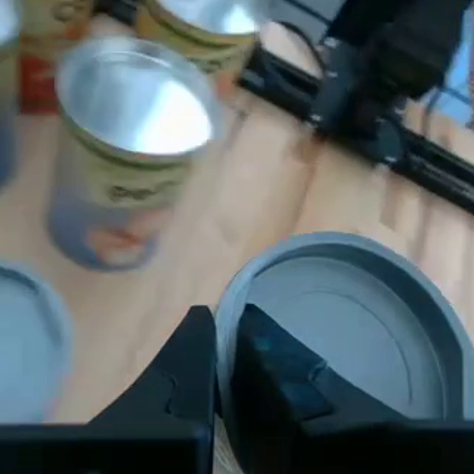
What's the camera depth reading for the grey-topped round metal can at [140, 106]?
A. 15 inches
B. 4 inches
C. 8 inches
D. 2 inches
C
How much does the grey-topped round metal can at [140, 106] measure along its longest side?
A. 7 inches
B. 4 inches
B
the grey-topped round metal can at [140, 106] how wide
A. 4 inches
B. 2 inches
B
